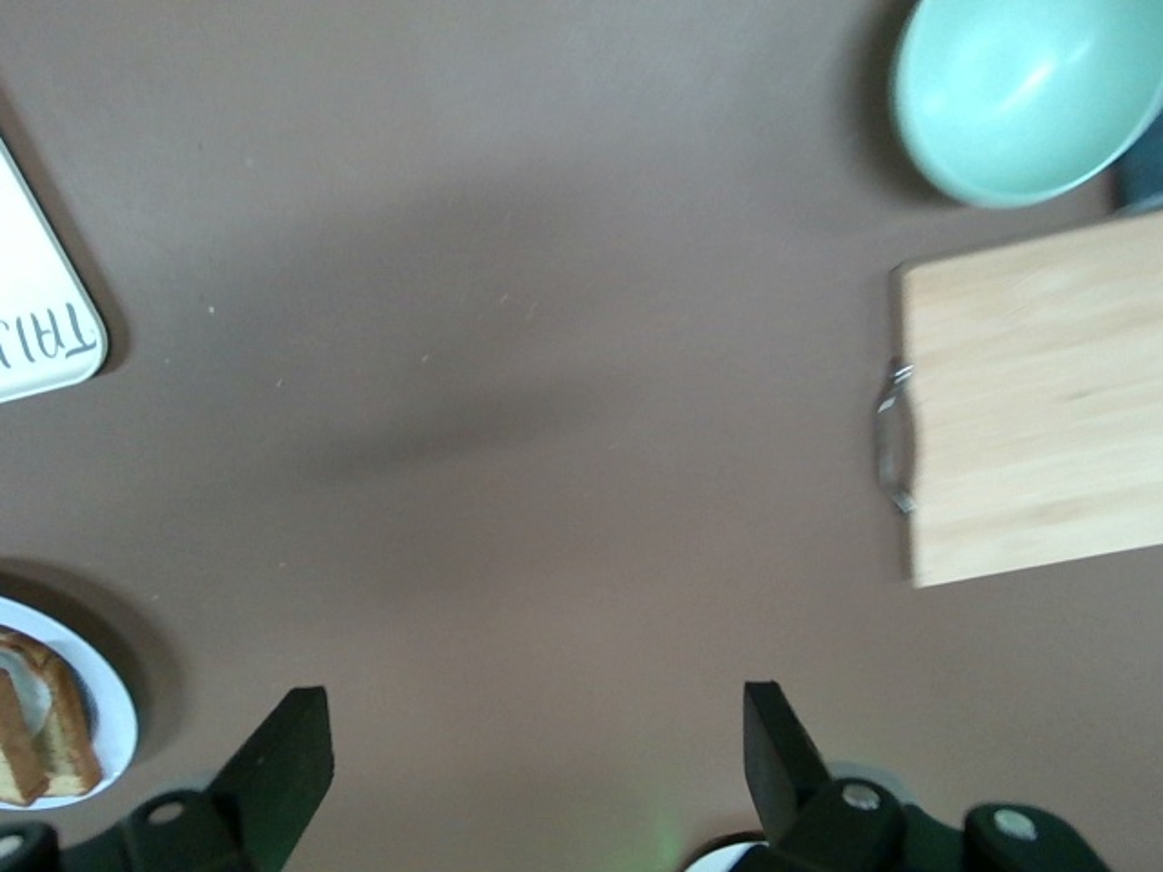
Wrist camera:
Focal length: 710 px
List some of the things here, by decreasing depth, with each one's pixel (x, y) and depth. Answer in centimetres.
1. white plate: [111, 709], 53.7 cm
2. bread slice: [68, 758], 53.4 cm
3. wooden cutting board: [1034, 389], 45.1 cm
4. white plate: [51, 335], 44.2 cm
5. mint green bowl: [996, 102], 38.5 cm

